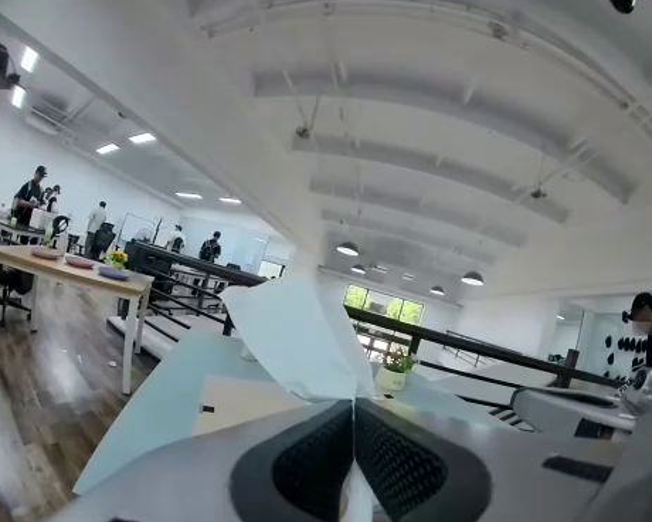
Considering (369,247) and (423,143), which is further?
(369,247)

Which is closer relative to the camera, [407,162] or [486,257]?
[407,162]

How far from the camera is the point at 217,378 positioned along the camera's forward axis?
0.527m

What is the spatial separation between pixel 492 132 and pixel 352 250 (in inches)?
134.20

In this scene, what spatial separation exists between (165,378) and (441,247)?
634.6cm

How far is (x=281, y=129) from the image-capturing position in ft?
12.409

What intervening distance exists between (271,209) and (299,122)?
1.746m

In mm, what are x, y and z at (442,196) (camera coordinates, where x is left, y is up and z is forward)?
(-2453, 1460, 4192)

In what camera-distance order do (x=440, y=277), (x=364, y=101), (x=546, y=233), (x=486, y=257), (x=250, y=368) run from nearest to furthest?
1. (x=250, y=368)
2. (x=364, y=101)
3. (x=546, y=233)
4. (x=486, y=257)
5. (x=440, y=277)

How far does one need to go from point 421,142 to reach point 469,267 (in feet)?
14.272

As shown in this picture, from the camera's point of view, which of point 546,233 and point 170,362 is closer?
point 170,362

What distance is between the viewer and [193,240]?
221.67 inches

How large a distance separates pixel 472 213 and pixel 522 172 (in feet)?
5.895

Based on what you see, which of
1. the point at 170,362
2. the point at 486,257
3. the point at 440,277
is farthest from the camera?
the point at 440,277

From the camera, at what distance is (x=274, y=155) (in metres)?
4.073

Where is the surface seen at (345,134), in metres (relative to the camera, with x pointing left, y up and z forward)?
(-0.267, 2.068, 3.312)

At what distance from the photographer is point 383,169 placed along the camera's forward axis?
4.144 metres

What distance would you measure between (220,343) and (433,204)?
5147mm

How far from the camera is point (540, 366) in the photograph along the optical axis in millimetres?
1038

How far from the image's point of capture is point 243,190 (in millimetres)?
3576

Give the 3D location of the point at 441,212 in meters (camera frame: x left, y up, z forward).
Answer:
(-2.682, 1.233, 4.654)

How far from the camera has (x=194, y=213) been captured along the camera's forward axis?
5.928 meters

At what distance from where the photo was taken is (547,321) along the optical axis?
112.31 inches
